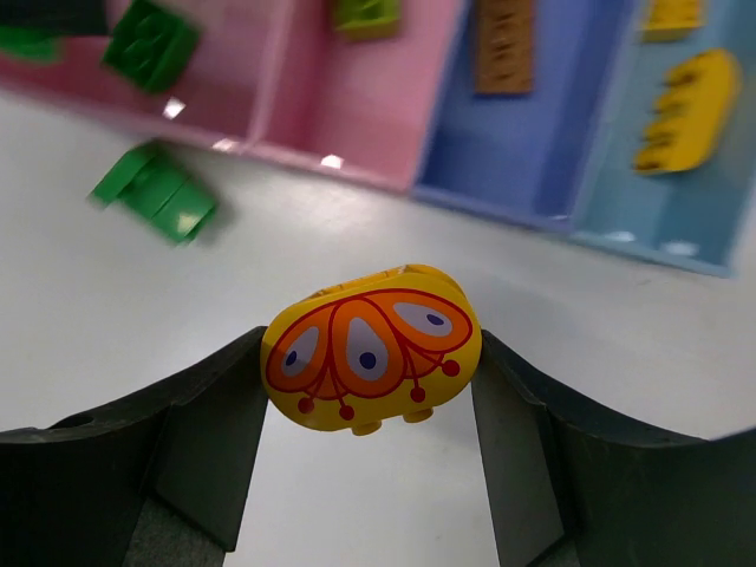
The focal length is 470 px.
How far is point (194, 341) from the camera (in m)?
0.296
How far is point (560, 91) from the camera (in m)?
0.265
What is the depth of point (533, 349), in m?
0.286
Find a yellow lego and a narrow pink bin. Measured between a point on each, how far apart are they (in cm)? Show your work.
Yellow lego: pixel (693, 109), depth ≈ 23.3 cm
Narrow pink bin: pixel (274, 88), depth ≈ 20.8 cm
Difference across the image ≈ 20.7 cm
Depth difference = 23.3 - 20.8 = 2.5 cm
Distance = √(difference across the image² + depth difference²) = √(20.7² + 2.5²) = 20.9 cm
